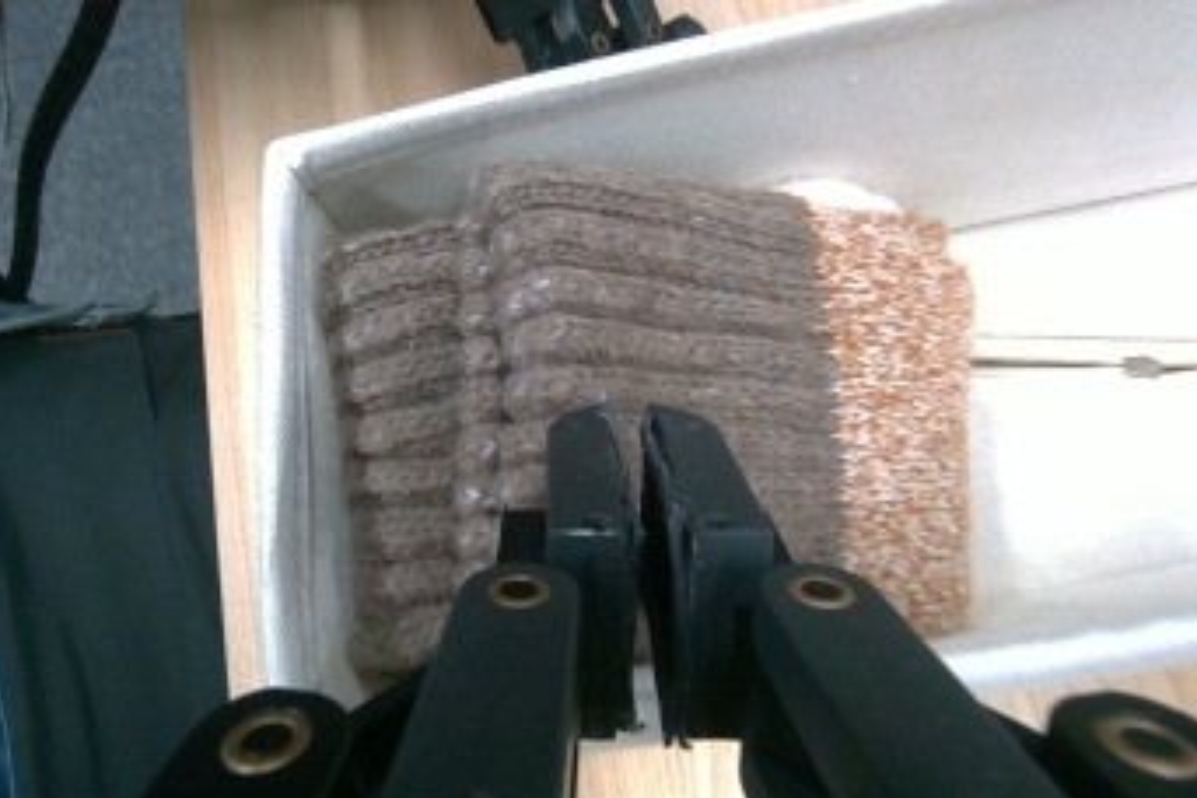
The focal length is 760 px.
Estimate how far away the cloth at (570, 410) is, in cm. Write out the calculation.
Real size ≈ 12.6 cm
Edges: (343, 429), (964, 379)
Size in the image = √((964 - 343)² + (429 - 379)²) = 623 px
Depth = focal length · real size / size in the image = 760 · 12.6 / 623 = 15.4 cm
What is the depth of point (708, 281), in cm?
14.6
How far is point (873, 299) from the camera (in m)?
0.156
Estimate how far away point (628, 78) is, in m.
0.124
